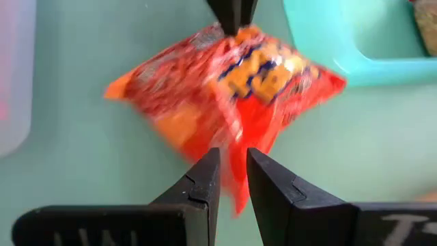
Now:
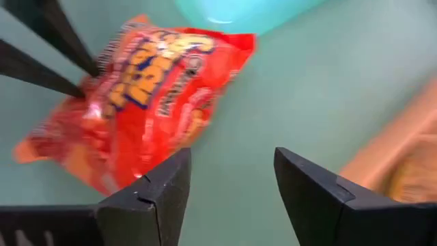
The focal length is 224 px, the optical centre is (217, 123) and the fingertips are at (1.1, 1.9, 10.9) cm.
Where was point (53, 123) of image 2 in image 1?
[158, 73]
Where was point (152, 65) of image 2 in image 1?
[276, 72]
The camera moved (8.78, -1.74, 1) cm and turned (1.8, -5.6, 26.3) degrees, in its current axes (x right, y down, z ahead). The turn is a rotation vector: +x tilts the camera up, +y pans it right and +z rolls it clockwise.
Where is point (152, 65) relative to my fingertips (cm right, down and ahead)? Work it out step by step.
Same point in image 1: (276, 72)
Lens distortion: small
Without the rotation = (276, 72) rotated by (-1.8, 5.6, -26.3) degrees = (271, 52)
Parallax in x = 271 − 152 = 119 px
Pixels from centre = 271 − 217 = 54 px
Depth = (focal length × move right − pixels from centre × move ahead) / parallax = (224 × 8.78 − 54 × 1) / 119 = (1966.72 − 54) / 119 = 1912.72 / 119 = 16.1 cm
Right of the camera = (x − centre x) × depth / focal length = (152 − 217) × 16.1 / 224 = -4.7 cm
Down from the camera = (y − centre y) × depth / focal length = (65 − 123) × 16.1 / 224 = -4.2 cm
Offset = (right, down, depth) − fingertips = (-4.7, -4.2, 16.1) − (1.1, 1.9, 10.9) = (-5.8, -6.1, 5.2) cm
Between the fingers? no
